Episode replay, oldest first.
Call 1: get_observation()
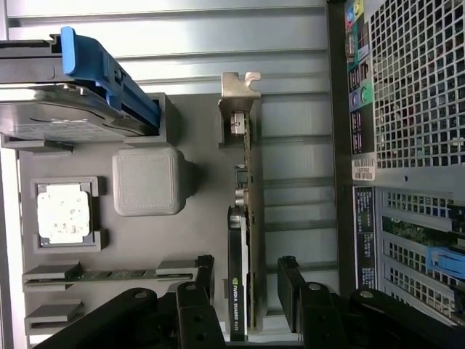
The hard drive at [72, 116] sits 146 mm from the camera.
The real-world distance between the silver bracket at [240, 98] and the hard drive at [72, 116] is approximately 86 mm.
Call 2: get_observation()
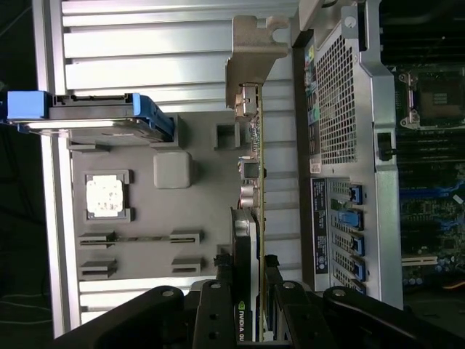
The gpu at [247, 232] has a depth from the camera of 142 mm.
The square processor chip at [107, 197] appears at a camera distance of 342 mm.
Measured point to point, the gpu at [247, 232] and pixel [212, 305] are 53 mm apart.
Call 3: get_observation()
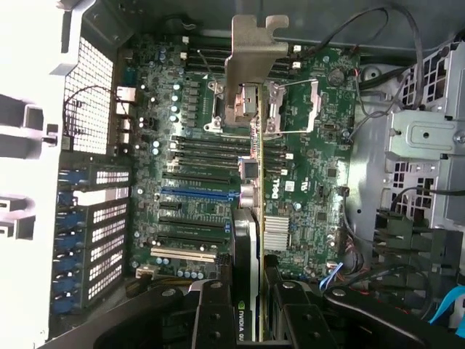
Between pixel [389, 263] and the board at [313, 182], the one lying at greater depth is the board at [313, 182].
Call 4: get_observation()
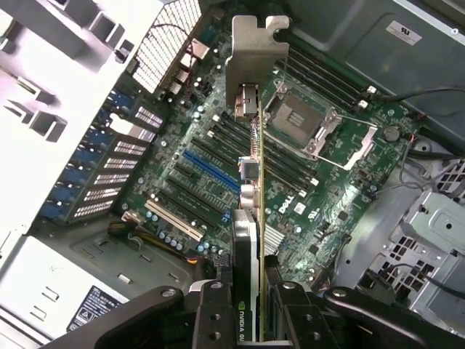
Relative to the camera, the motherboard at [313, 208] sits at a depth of 377 mm.
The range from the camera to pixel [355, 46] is 325 mm.
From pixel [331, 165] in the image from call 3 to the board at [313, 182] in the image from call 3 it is 32 mm.
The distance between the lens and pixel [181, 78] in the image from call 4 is 364 mm.
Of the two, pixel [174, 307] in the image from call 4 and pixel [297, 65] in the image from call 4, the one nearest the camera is pixel [174, 307] in the image from call 4.
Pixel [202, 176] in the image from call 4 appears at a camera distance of 381 mm.
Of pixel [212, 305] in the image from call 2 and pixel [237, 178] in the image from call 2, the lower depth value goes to pixel [212, 305] in the image from call 2.
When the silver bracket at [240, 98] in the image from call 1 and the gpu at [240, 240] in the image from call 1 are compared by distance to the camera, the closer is the silver bracket.
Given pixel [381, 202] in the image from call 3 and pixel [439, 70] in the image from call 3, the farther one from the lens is pixel [381, 202] in the image from call 3.
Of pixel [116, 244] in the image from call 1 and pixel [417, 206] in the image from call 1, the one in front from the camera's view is pixel [417, 206] in the image from call 1.
